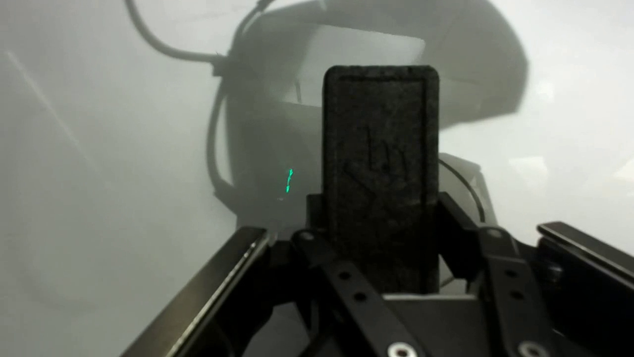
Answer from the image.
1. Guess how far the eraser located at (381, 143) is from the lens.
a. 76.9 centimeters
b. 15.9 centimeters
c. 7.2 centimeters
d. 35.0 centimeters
b.
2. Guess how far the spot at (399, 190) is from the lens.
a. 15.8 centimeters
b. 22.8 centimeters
a.
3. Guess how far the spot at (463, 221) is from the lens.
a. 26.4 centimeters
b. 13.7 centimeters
b.
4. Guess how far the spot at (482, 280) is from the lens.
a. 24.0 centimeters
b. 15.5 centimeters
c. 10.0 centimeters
c.
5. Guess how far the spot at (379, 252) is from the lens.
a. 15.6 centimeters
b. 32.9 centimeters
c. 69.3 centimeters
a.
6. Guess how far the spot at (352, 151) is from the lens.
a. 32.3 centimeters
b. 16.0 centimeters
b.
